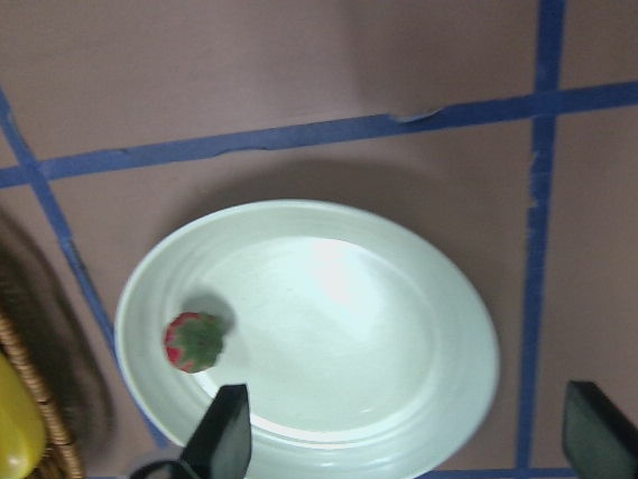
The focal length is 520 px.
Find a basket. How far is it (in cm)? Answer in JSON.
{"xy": [52, 416], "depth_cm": 28.6}
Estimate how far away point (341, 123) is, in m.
0.225
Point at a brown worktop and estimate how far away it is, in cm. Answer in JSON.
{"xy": [281, 67], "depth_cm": 21.5}
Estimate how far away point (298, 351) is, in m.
0.289
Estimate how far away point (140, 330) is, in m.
0.275
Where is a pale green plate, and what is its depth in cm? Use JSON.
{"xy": [360, 325], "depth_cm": 27.5}
